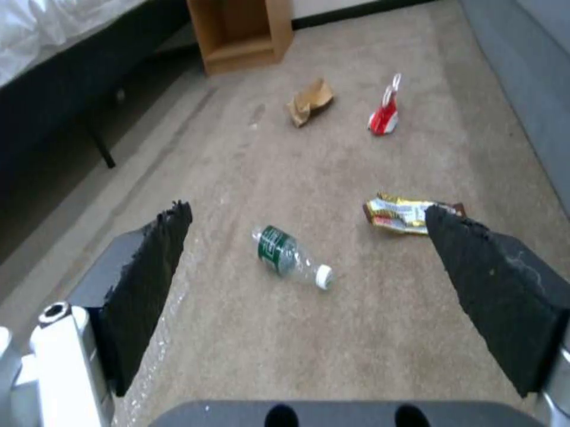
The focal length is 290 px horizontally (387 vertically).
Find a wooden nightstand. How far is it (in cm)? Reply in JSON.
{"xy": [240, 33], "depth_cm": 166.9}
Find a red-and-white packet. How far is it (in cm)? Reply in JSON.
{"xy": [383, 122], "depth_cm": 81.6}
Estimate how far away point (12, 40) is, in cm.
72.2
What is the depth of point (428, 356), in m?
0.424
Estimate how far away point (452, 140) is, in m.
0.724
